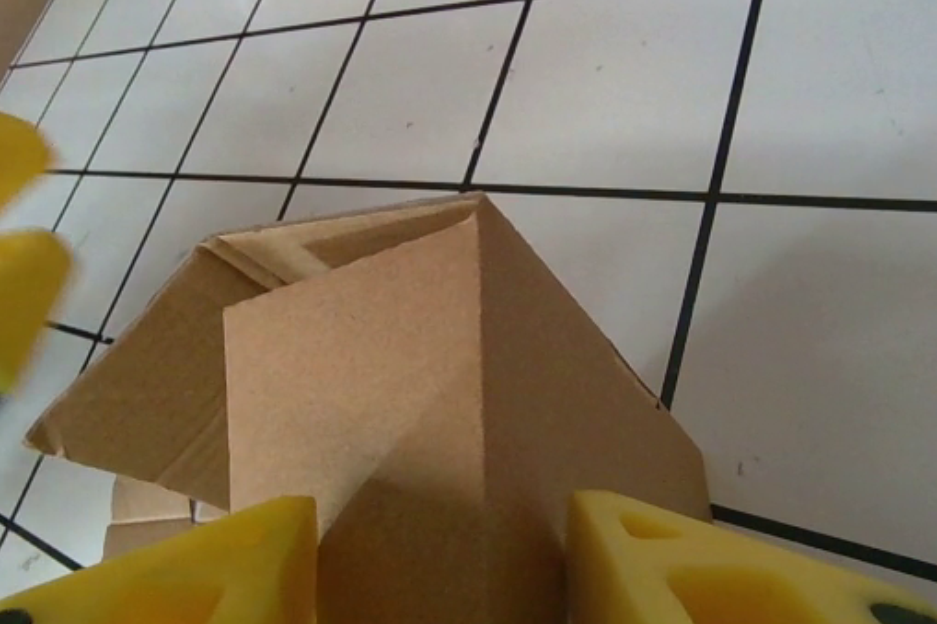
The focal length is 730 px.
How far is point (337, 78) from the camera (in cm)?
38.0
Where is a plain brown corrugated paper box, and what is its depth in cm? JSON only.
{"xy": [424, 385], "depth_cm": 9.0}
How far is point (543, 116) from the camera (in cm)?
29.7
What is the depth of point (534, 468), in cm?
9.2
